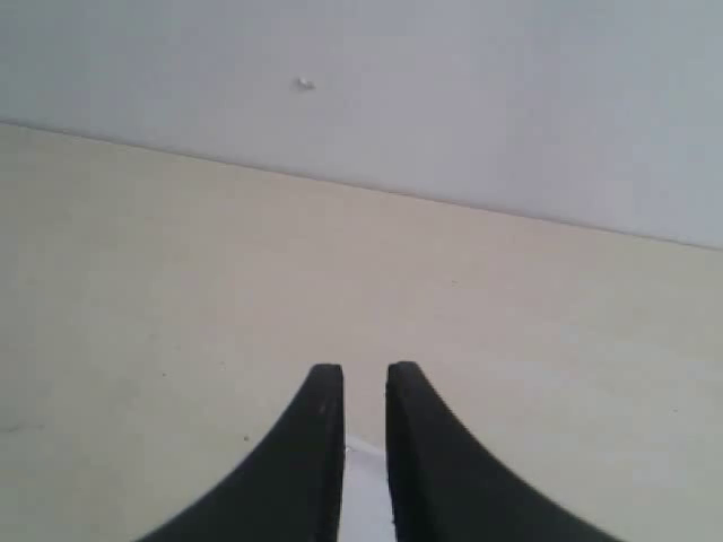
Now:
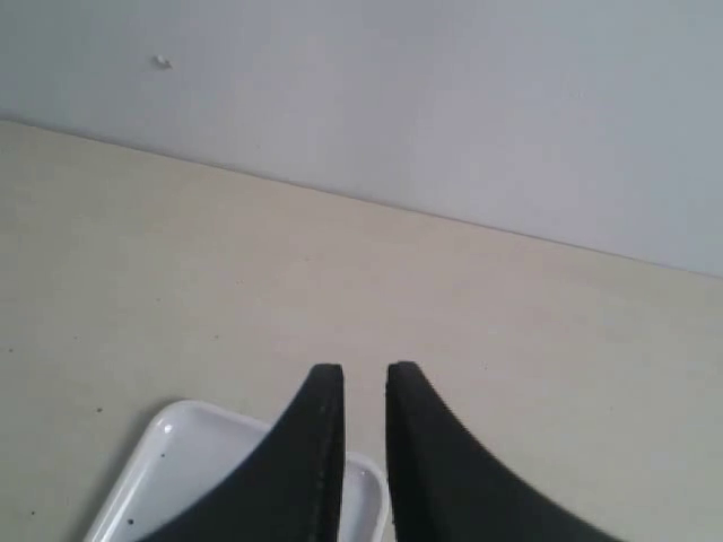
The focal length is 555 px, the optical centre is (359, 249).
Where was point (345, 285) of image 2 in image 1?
[499, 312]
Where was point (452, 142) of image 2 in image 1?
[628, 148]
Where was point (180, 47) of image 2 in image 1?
[323, 67]
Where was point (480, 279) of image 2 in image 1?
[665, 306]
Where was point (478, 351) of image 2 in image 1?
[669, 394]
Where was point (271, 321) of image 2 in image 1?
[420, 351]
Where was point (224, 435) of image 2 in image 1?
[376, 476]
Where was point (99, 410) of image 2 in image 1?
[246, 438]
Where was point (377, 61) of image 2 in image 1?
[540, 61]
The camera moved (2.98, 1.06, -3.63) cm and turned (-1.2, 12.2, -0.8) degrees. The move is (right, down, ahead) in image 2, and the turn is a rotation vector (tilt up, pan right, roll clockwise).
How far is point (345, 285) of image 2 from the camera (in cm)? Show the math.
Match in image 1: (499, 312)
Lens distortion: small
With the camera's turn undone = (499, 312) rotated by (1.2, -12.2, 0.8) degrees = (377, 300)
Shift in x = 377 - 345 = 32 px
Pixels from centre = 377 - 359 = 18 px
Depth = (focal length * move right - pixels from centre * move ahead) / shift = (555 * 2.98 - 18 * (-3.63)) / 32 = (1653.9 - (-65.34)) / 32 = 1719.24 / 32 = 53.7 cm
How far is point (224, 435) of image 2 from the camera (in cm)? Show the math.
Match in image 1: (376, 476)
Lens distortion: small
With the camera's turn undone = (376, 476) rotated by (1.2, -12.2, 0.8) degrees = (254, 466)
Shift in y = 466 - 435 = 31 px
Pixels from centre = 466 - 249 = 217 px
Depth = (focal length * move down - pixels from centre * move ahead) / shift = (555 * 1.06 - 217 * (-3.63)) / 31 = (588.3 - (-787.71)) / 31 = 1376.01 / 31 = 44.4 cm
